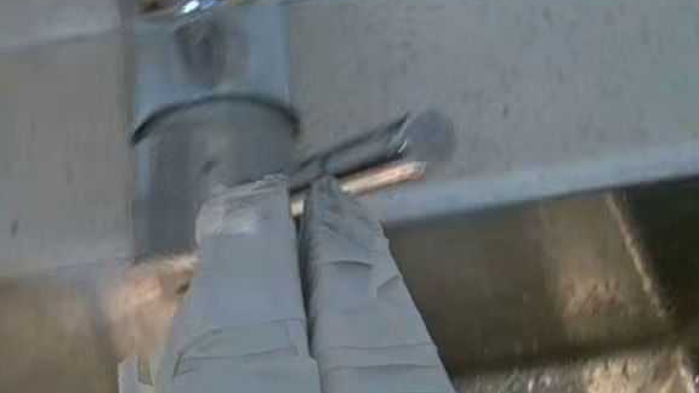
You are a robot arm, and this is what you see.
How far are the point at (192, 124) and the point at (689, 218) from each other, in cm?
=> The straight-line distance between the point at (192, 124) and the point at (689, 218) is 21.5cm.
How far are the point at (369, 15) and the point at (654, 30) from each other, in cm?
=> The straight-line distance between the point at (369, 15) and the point at (654, 30) is 9.9cm.
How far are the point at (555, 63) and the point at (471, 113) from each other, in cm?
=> The straight-line distance between the point at (555, 63) and the point at (471, 113) is 3.6cm.
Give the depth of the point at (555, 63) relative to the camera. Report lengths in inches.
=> Looking through the camera, the point at (555, 63) is about 11.5in away.
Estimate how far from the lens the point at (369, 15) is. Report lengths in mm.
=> The range from the camera to the point at (369, 15) is 300mm.
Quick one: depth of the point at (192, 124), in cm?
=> Along the camera's viewing axis, the point at (192, 124) is 19.1cm out.
